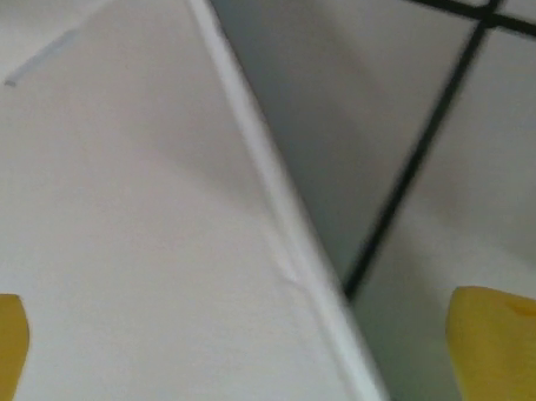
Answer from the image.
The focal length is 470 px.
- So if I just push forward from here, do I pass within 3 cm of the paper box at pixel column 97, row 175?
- Nope.
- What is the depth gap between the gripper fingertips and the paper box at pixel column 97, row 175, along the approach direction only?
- 0.074 m.
